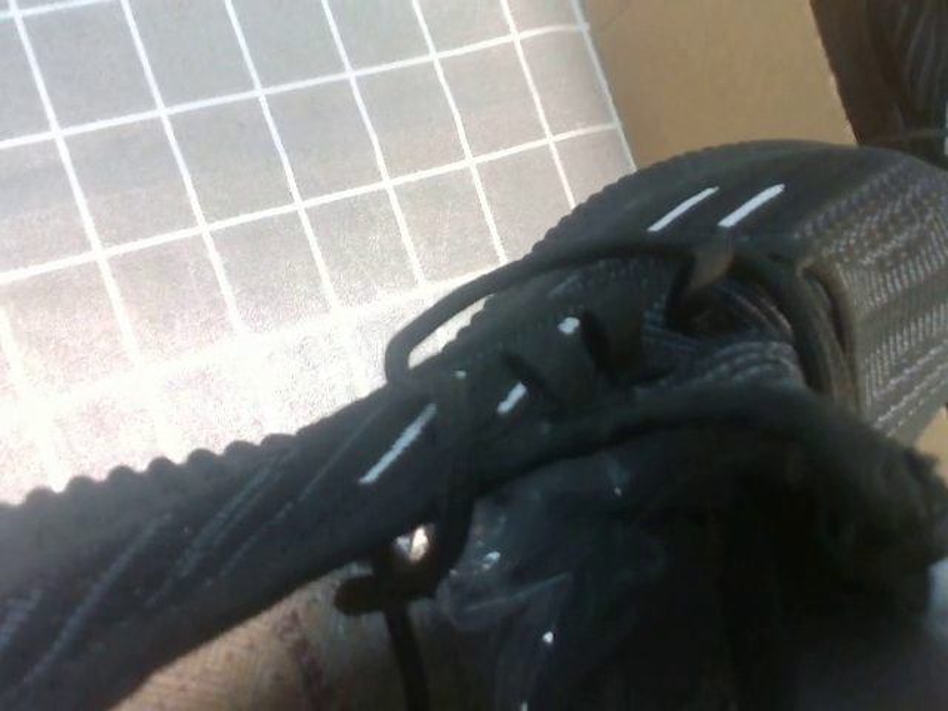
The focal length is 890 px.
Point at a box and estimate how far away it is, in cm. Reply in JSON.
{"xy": [702, 73], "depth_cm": 35.3}
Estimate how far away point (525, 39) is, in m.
0.41
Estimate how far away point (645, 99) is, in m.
0.39
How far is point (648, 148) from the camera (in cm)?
40.2
